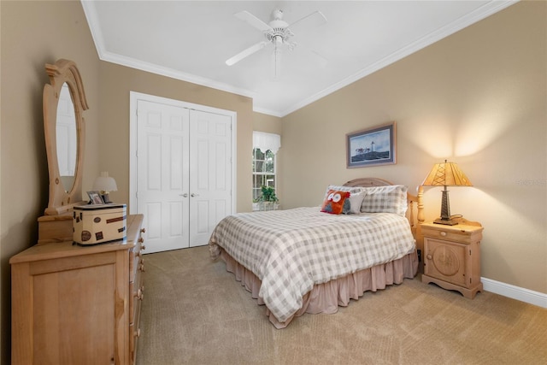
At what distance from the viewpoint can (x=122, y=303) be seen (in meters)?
1.02

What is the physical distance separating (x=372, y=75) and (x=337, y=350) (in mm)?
3570

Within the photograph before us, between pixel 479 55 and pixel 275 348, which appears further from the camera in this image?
pixel 479 55

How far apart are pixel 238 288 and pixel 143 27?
125 inches

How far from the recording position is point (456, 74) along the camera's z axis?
98.2 inches

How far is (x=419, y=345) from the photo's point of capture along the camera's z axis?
147 centimetres

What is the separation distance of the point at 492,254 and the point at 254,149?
4.28 meters

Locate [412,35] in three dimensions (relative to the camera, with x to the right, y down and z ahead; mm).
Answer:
(1715, -1815, 2693)

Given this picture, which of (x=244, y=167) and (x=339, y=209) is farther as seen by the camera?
(x=244, y=167)

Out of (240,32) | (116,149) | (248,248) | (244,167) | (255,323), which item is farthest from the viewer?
(244,167)

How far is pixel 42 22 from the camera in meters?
1.30

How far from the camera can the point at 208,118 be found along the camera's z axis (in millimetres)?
3932

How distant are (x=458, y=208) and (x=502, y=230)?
40 centimetres

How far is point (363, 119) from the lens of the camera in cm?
353

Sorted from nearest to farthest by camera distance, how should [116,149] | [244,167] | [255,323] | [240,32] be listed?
1. [255,323]
2. [240,32]
3. [116,149]
4. [244,167]

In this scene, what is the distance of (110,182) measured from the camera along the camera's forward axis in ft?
7.39

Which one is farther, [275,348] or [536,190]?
[536,190]

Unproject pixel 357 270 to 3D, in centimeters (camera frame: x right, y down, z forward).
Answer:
(78, 82, 203)

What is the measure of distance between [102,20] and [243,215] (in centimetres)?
275

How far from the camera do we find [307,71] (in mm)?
3516

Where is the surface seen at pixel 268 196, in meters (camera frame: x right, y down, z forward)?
(-0.11, 0.31, 4.98)

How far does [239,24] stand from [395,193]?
2.75 m

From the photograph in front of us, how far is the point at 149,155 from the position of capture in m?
3.41
